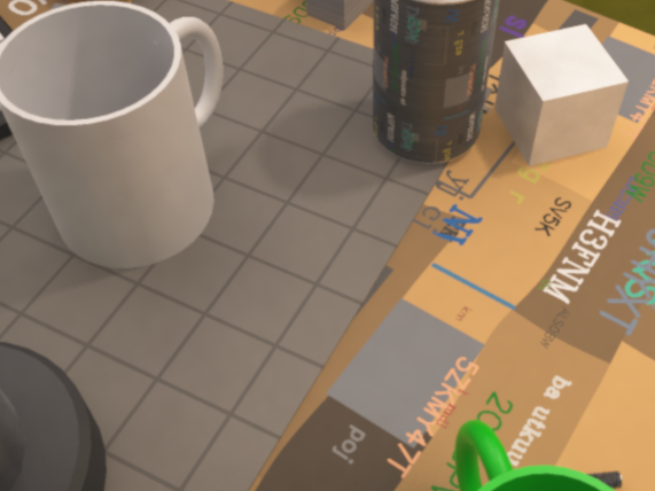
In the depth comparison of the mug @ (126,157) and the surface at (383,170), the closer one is the mug @ (126,157).
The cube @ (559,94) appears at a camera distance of 46.3 cm.
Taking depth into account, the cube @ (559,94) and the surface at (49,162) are 26.8 cm apart.
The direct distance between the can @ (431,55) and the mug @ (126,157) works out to 16.1 cm.
